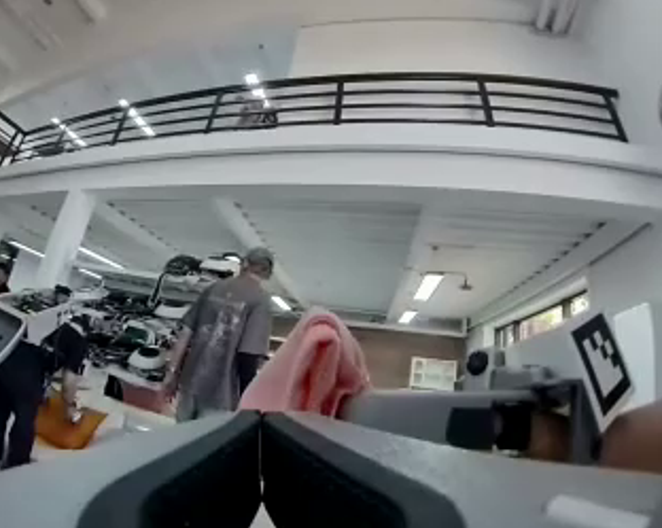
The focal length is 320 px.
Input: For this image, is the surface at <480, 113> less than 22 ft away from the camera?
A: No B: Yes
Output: B
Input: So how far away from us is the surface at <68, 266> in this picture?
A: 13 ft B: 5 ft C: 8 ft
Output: C
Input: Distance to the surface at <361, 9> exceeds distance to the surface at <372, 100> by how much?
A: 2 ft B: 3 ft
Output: A
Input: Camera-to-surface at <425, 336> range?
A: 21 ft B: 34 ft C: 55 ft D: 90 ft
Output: A
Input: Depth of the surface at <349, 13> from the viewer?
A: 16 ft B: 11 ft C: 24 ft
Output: B
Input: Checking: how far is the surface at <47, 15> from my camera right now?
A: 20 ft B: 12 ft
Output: B
